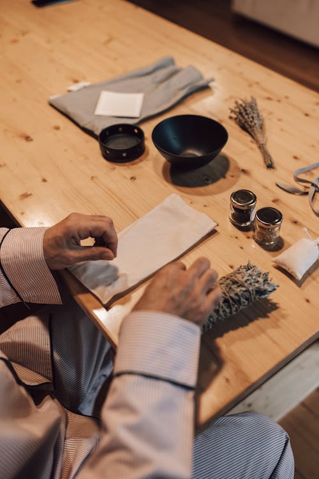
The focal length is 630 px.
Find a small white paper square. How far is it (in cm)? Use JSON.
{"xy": [119, 104], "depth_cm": 130.6}
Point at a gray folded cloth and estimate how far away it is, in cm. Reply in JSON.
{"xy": [137, 80], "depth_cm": 137.8}
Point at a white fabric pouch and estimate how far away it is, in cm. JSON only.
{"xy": [145, 248], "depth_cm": 101.1}
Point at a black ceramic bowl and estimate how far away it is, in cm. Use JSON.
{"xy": [189, 140], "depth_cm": 119.0}
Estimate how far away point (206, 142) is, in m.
1.184
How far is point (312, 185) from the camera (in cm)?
108.6
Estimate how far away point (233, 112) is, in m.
1.264
